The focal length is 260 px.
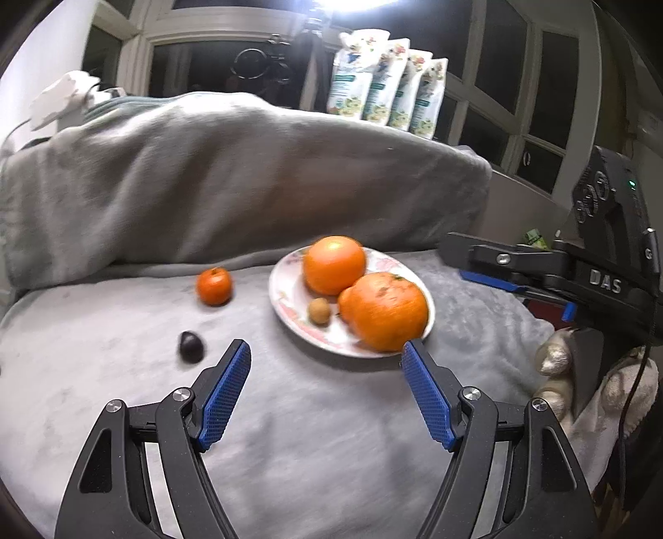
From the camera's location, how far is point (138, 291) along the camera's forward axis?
0.786ft

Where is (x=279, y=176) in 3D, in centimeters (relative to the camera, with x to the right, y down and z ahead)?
(-5.3, -11.1, 26.6)

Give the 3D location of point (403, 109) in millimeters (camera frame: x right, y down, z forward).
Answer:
(166, -357, 446)

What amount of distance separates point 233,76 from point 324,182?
4.891 feet

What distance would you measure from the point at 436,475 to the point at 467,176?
0.446 m

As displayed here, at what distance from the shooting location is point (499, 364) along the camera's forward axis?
0.762 feet

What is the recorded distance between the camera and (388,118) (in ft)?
1.462

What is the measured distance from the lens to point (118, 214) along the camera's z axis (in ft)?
0.662

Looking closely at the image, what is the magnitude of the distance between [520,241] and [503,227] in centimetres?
17.0

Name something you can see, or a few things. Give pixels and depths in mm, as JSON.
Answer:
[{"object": "rougher speckled orange", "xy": [385, 312], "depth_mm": 184}, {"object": "floral plate", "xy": [290, 307], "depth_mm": 244}, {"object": "small tan fruit", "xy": [319, 311], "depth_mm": 246}, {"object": "grey blanket", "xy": [332, 435], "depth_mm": 165}, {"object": "small tangerine", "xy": [214, 285], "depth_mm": 242}, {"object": "smooth orange", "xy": [334, 264], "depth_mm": 259}]

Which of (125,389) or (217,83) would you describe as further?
(217,83)

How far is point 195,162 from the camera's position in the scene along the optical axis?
8.91 inches

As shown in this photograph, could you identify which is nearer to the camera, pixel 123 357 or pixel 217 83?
pixel 123 357

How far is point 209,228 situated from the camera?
0.915ft

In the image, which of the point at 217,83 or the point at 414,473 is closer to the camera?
the point at 414,473

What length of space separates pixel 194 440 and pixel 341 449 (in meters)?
0.135

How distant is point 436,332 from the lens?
0.899 ft

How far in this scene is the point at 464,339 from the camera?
0.267 m
